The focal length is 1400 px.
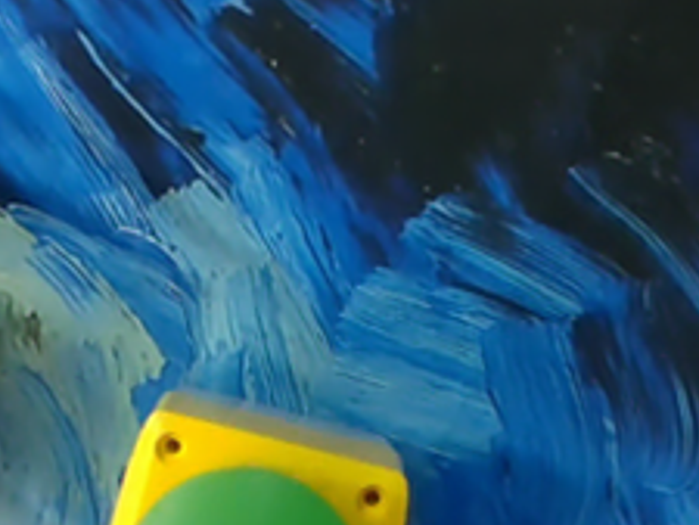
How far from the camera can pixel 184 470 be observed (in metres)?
0.353

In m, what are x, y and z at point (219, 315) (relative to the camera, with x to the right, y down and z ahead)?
(-0.039, 0.016, 0.419)

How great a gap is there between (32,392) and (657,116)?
20.5 centimetres

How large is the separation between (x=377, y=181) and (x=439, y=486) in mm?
93

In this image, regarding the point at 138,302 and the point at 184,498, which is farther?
the point at 138,302

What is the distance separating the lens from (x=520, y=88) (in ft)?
1.388

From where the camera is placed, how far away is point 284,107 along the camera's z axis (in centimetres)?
41.9

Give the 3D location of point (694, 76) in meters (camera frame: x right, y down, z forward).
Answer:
(0.103, -0.056, 0.425)

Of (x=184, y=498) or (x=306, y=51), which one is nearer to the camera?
(x=184, y=498)

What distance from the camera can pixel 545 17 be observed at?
1.389 feet

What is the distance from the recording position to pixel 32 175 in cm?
41.6

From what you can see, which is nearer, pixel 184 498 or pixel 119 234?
pixel 184 498

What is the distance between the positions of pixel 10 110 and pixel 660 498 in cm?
22.7

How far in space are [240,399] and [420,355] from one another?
56mm

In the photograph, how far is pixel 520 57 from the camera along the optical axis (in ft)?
1.388

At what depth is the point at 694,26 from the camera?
1.395 ft

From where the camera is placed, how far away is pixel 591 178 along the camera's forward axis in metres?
0.424

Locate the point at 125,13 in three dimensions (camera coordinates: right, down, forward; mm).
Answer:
(-67, -74, 417)

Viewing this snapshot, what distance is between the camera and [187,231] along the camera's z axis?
1.372 feet

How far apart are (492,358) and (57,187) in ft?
0.460

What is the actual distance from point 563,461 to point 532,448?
1.0cm
